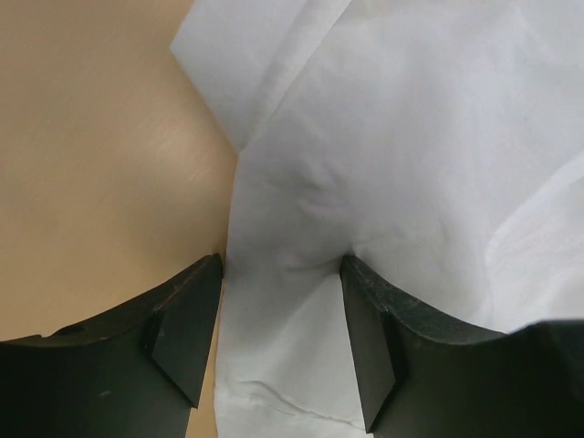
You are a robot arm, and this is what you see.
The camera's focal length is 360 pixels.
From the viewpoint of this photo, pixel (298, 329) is 16.4 cm away.
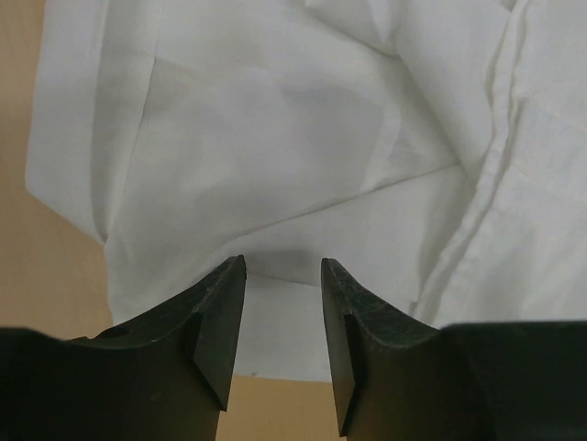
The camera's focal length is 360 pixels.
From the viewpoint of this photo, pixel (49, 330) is 16.6 cm away.
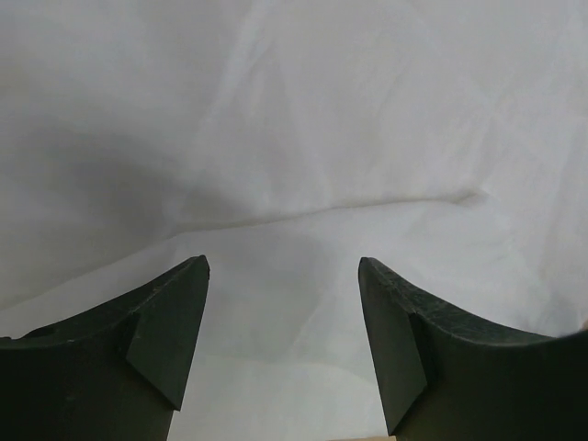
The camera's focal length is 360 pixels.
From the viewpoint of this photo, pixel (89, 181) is 14.5 cm away.
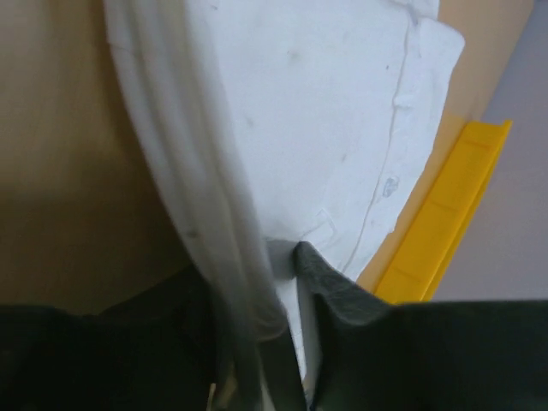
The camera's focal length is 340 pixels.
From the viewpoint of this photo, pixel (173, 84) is 8.3 cm away.
